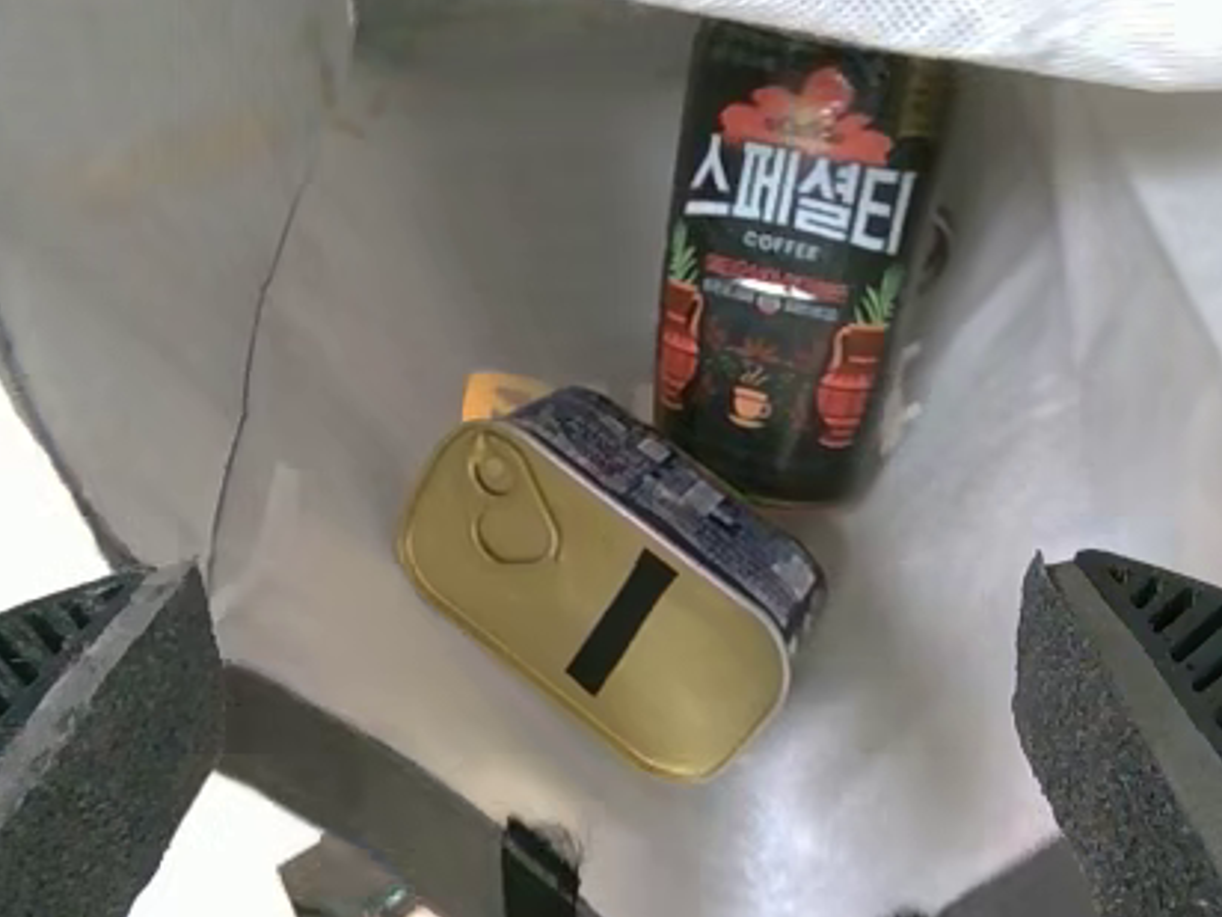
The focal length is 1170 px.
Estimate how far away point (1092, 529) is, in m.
0.237
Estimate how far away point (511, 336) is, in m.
0.386
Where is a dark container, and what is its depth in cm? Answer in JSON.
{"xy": [790, 277], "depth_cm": 29.0}
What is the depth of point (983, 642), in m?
0.257
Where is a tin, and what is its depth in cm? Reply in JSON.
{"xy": [597, 592], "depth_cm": 27.9}
